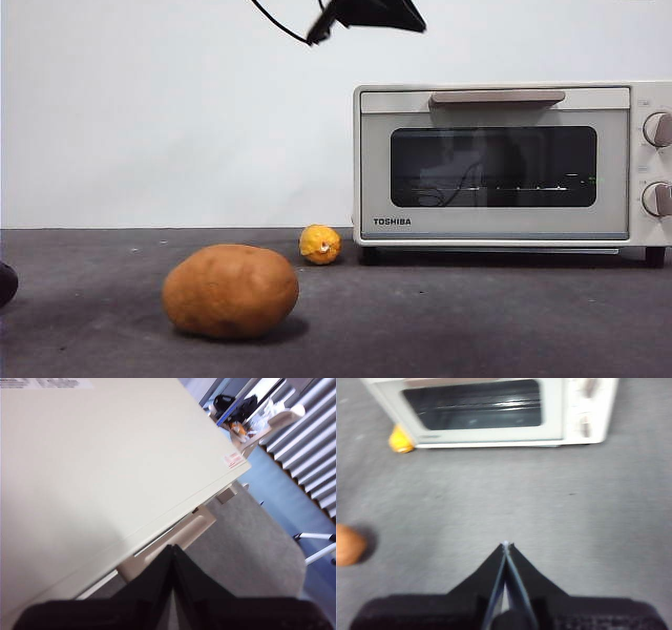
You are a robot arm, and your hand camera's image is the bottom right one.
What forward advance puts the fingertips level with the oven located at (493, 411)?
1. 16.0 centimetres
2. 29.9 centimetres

2

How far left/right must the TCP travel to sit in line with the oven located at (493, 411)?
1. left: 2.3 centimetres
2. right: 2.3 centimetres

1

